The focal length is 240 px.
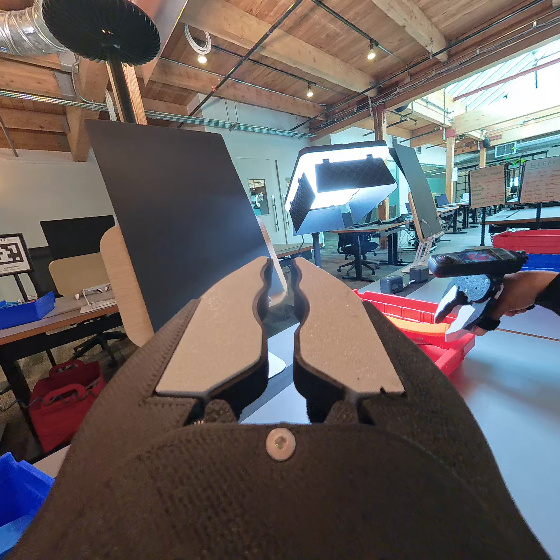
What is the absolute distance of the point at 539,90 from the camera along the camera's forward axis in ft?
14.92

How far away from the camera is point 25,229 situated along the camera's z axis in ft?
16.01

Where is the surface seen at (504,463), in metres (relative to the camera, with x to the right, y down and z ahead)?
(0.281, 0.229, 0.306)

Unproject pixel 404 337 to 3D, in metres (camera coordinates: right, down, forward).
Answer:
(0.041, 0.019, 0.080)

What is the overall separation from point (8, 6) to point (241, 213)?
3881mm

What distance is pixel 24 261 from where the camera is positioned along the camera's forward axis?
1970 millimetres

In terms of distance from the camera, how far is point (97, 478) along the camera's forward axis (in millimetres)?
49

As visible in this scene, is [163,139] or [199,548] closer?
[199,548]

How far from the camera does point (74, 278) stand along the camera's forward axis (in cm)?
136.2

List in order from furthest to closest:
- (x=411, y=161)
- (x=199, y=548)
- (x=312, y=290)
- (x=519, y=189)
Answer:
(x=519, y=189)
(x=411, y=161)
(x=312, y=290)
(x=199, y=548)

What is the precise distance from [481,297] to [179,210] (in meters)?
0.57

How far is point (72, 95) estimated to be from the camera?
134.57 inches

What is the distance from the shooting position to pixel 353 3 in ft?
9.55

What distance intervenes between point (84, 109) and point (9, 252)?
9.680 ft

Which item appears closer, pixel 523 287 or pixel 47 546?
pixel 47 546

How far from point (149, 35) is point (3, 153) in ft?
19.65

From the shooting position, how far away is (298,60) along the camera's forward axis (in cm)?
341.4

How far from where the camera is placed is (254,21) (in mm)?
2925

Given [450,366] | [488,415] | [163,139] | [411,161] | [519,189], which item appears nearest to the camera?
[488,415]

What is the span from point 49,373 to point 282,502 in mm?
2209

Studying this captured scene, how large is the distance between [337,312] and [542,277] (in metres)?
0.47

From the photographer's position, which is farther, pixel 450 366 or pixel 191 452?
pixel 450 366

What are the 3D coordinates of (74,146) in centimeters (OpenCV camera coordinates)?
(-404.8, -263.7, 481.9)
